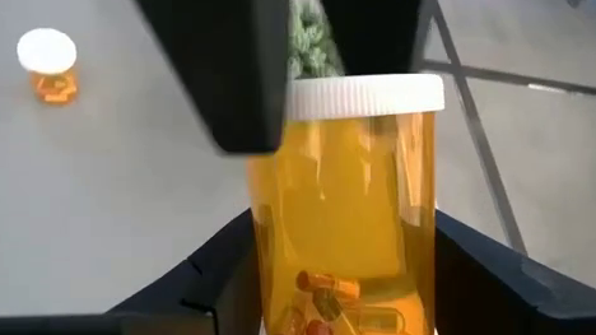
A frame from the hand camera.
> Given 190 millimetres, is the orange medicine bottle at (347,249) nearer the camera than that?
Yes
> Checking: how far is the point at (485,92) from my camera right now? [mm] Reply in plain English.
2024 millimetres or so.
> Next: the point at (74,32) or the point at (577,84), which is closer to the camera? Reply in plain English.
The point at (74,32) is nearer the lens.
> For the point at (217,184) and the point at (586,238), whose distance to the camera is larger? Reply in plain English.
The point at (586,238) is the farther one.
> For this image, determine the depth of the point at (307,91). [mm] Reply in plain English.
73 millimetres, roughly.
> Give me the depth of the point at (246,29). [mm] Reply in plain English.
The point at (246,29) sits about 61 millimetres away.
> need distance the point at (586,238) to the point at (217,184)
[mm] Reply in plain English.
Somewhere around 2002 millimetres.
